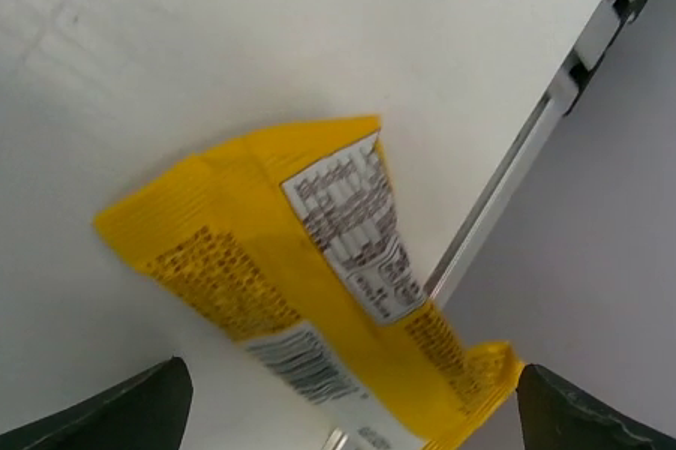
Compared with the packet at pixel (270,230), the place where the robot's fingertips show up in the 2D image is lower.
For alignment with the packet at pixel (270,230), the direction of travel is left.
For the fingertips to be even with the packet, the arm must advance 0.9 cm.
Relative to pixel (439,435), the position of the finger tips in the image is higher.
